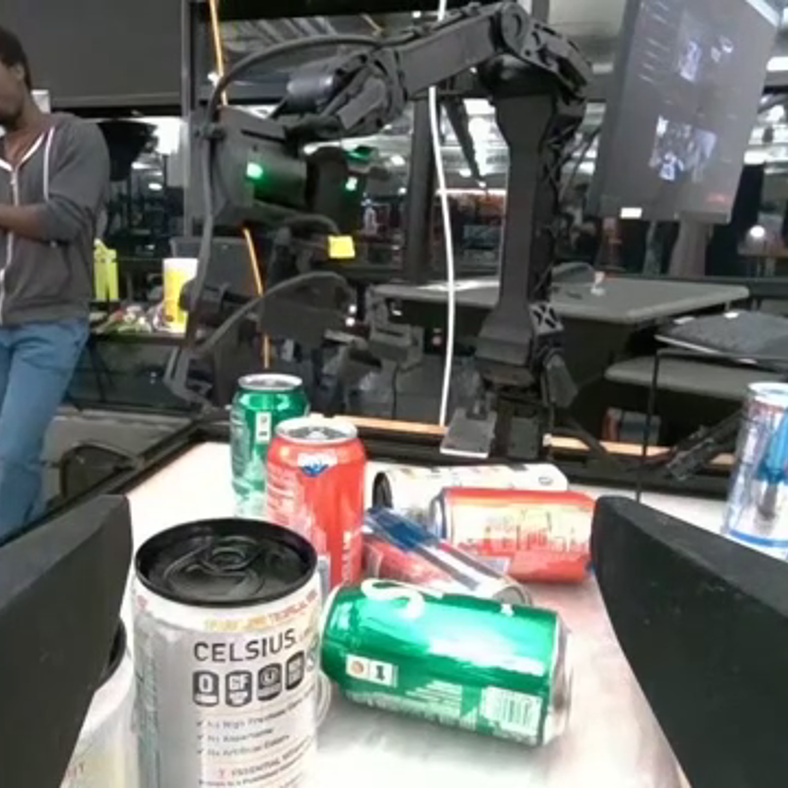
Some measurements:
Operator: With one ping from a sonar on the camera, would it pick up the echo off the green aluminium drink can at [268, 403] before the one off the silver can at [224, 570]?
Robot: No
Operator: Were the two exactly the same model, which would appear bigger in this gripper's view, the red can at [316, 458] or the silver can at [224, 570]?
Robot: The silver can
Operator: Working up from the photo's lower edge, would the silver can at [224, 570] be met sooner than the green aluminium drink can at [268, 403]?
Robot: Yes
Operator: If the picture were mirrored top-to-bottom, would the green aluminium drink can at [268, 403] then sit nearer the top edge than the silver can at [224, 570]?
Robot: No
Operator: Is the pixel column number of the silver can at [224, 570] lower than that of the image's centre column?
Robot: Yes
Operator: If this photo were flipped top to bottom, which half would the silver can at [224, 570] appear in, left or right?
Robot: Left
